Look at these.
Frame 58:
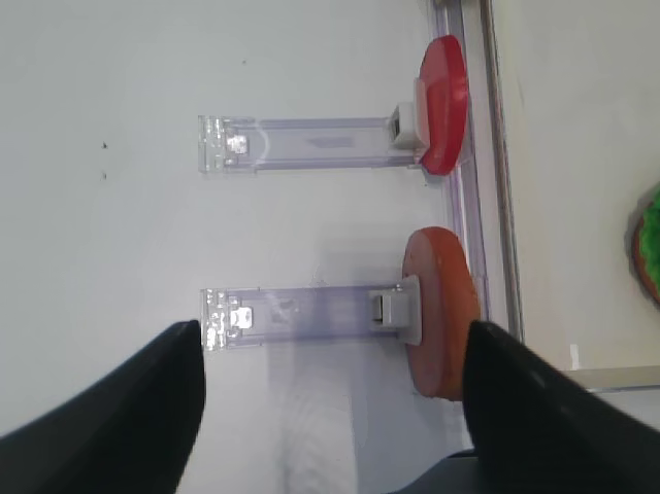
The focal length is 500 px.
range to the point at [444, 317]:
24 centimeters
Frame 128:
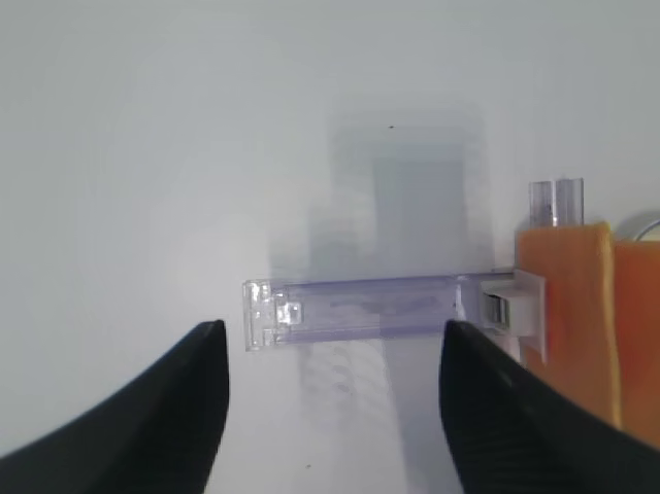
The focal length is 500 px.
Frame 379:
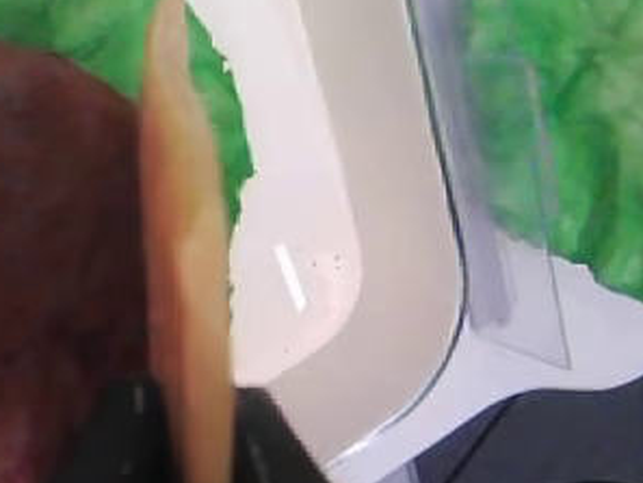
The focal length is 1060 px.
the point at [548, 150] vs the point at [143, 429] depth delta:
16 centimeters
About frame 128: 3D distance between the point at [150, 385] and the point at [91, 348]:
23 centimeters
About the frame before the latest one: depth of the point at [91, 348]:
28 centimeters
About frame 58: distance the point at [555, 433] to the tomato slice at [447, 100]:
23 centimeters
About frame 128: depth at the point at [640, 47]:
28 centimeters
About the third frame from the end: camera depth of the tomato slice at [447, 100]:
28 centimeters
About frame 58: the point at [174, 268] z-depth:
33 centimeters
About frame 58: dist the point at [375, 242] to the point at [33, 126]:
24 centimeters
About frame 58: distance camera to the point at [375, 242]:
34 centimeters
